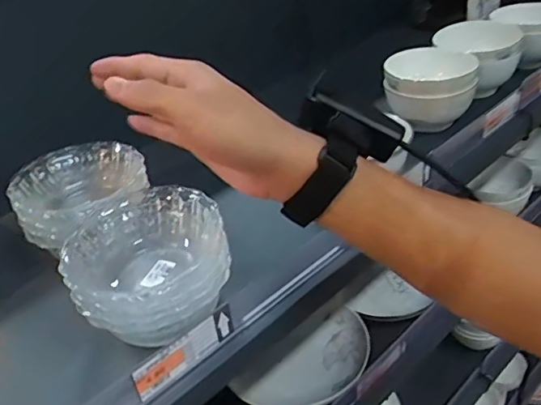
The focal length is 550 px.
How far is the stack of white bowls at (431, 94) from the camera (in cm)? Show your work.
Edge pixels: (382, 81), (478, 81)
Physical span ≈ 12.4 cm
Apparent span = 478 - 382 = 96 px
Depth = focal length · physical span / apparent span = 550 · 12.4 / 96 = 71.0 cm
